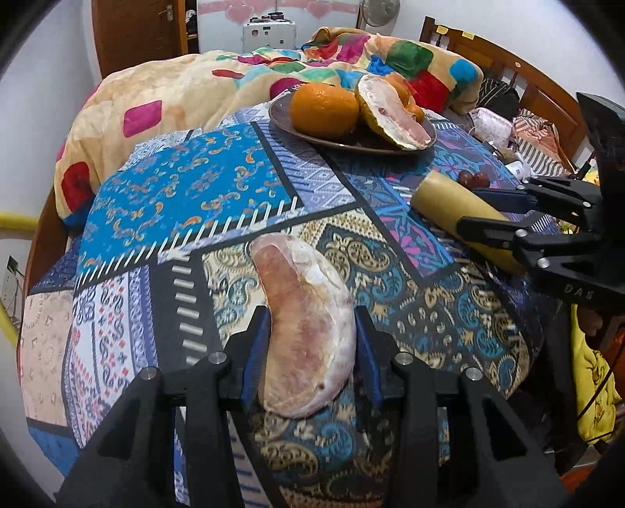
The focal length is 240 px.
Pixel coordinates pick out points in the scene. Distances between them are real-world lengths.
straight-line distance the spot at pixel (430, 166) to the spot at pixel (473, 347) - 18 cm.
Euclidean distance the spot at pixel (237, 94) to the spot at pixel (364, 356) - 47 cm.
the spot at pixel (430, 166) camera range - 22 cm.
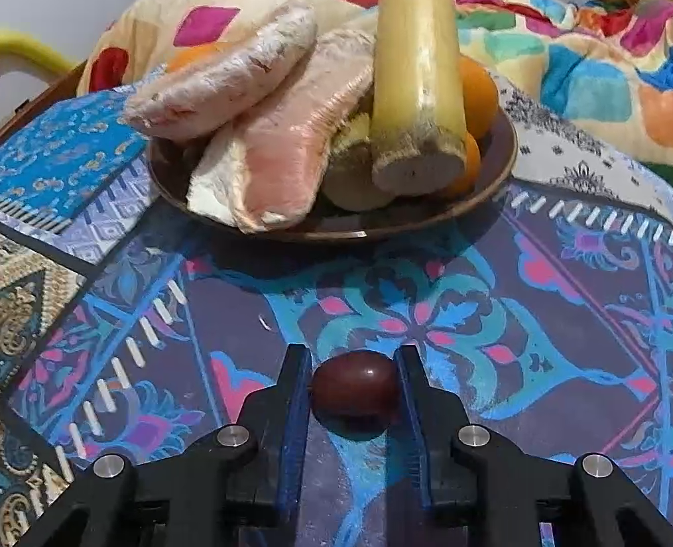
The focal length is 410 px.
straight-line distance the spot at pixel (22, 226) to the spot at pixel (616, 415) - 30 cm.
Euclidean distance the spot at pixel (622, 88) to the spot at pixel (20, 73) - 149 cm.
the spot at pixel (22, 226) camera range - 19 cm.
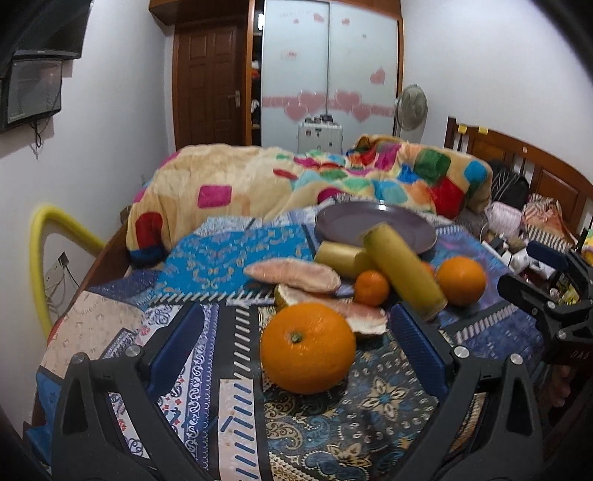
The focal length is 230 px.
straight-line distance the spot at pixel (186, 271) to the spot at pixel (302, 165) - 78 cm.
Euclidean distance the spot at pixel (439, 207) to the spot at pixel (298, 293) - 63 cm.
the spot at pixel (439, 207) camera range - 62 cm.
